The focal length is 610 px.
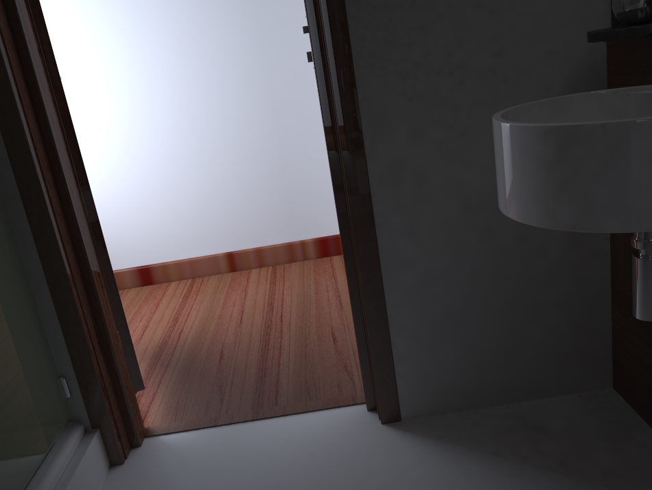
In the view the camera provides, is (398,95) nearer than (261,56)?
Yes

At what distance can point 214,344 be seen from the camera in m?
2.41

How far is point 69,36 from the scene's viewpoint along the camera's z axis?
2.88 metres

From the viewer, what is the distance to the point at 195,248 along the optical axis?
3212mm

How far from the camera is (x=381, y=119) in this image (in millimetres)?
1491

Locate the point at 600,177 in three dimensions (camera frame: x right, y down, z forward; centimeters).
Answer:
(40, -10, 90)

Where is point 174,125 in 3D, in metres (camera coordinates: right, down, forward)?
(-0.75, -0.60, 3.02)

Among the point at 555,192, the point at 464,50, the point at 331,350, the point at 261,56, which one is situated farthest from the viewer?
the point at 261,56

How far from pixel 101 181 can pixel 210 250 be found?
0.65m

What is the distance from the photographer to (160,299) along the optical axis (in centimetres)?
301

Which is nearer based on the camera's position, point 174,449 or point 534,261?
point 534,261

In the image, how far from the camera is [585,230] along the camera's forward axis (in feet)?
3.07

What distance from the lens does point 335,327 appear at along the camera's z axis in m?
2.39

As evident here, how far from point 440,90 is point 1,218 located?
1116 millimetres

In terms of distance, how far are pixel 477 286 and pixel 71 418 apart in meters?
1.18

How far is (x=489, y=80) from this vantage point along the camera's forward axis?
1.48 m

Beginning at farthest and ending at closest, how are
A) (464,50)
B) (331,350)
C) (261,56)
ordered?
1. (261,56)
2. (331,350)
3. (464,50)

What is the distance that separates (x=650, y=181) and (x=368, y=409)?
1.15 m

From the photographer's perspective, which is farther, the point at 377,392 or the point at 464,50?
the point at 377,392

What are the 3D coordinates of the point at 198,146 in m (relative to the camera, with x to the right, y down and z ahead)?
(-0.64, -0.49, 3.06)

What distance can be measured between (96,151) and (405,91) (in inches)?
81.5

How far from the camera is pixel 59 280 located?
1.58m

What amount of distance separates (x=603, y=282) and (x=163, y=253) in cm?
225
